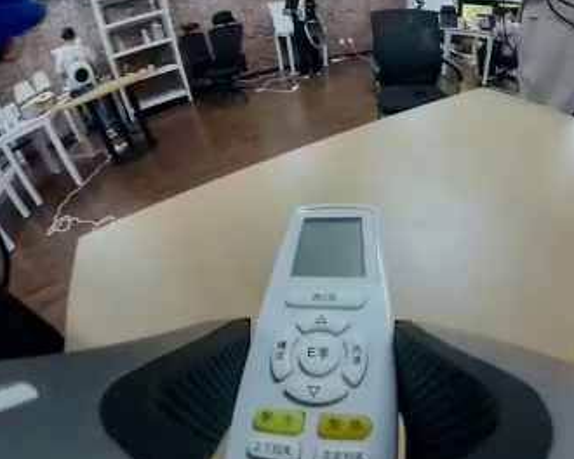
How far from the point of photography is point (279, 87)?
3455 mm

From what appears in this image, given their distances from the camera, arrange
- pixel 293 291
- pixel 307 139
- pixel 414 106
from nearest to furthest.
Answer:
pixel 293 291 < pixel 414 106 < pixel 307 139

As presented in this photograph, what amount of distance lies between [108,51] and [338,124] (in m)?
3.47

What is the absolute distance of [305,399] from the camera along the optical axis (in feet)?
0.27

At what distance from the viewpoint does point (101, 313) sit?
287 millimetres

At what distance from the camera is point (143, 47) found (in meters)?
3.12

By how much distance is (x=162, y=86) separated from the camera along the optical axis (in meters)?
3.69

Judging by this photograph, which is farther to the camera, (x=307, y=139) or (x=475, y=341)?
(x=307, y=139)

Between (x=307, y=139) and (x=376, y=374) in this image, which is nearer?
(x=376, y=374)

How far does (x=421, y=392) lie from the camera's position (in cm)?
7.0

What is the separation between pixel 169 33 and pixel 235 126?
228.1 cm

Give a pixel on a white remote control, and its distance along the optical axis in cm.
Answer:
(315, 393), 8.1 cm

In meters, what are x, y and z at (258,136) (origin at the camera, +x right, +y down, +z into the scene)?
(-0.273, -0.832, 2.273)

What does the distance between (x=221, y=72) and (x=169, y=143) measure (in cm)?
137.7

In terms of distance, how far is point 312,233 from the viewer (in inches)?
5.01

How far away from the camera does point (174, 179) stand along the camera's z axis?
1.96m

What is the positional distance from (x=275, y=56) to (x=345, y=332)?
5.21 meters

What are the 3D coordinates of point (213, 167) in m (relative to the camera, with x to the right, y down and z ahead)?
(-0.580, -0.468, 1.984)
